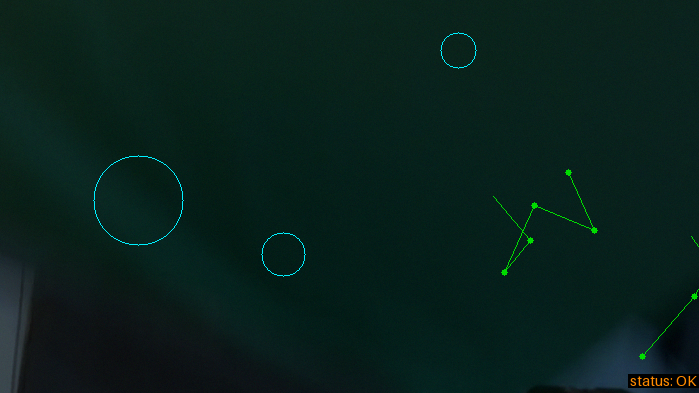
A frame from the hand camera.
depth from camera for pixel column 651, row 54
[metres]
0.628

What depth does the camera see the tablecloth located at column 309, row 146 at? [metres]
0.618

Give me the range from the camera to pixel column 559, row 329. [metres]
0.785

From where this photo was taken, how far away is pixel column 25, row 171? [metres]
0.593

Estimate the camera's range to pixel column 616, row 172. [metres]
0.685

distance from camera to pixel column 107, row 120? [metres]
0.579

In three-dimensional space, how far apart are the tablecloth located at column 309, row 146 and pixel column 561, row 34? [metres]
0.203

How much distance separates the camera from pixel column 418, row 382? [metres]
0.800

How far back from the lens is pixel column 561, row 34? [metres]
0.605

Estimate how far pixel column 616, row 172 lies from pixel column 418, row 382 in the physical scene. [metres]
0.282

